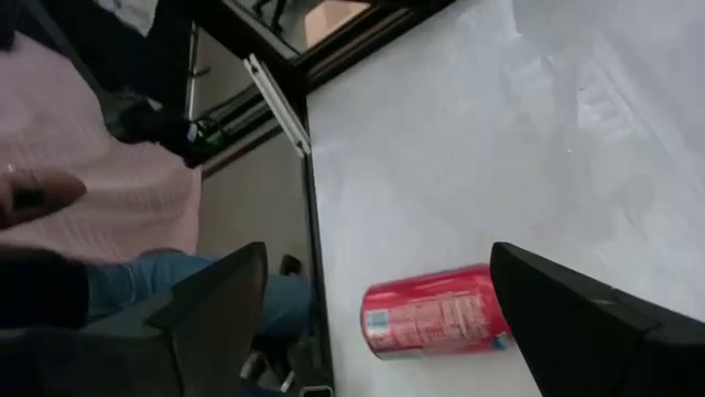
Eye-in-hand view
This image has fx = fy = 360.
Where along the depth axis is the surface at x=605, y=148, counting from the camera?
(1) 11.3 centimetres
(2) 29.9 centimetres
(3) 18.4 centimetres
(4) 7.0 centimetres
(2)
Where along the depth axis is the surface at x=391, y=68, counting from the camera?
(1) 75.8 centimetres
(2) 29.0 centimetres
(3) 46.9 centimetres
(3)
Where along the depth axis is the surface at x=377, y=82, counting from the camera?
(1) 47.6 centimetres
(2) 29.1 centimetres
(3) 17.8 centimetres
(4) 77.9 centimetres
(1)
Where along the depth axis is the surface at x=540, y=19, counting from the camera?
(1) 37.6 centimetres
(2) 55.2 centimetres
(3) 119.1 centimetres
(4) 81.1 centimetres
(1)
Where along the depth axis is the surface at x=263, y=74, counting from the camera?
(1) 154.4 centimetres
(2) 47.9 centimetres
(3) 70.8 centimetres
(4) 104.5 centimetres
(2)
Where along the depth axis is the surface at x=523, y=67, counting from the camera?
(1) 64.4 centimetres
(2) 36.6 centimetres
(2)
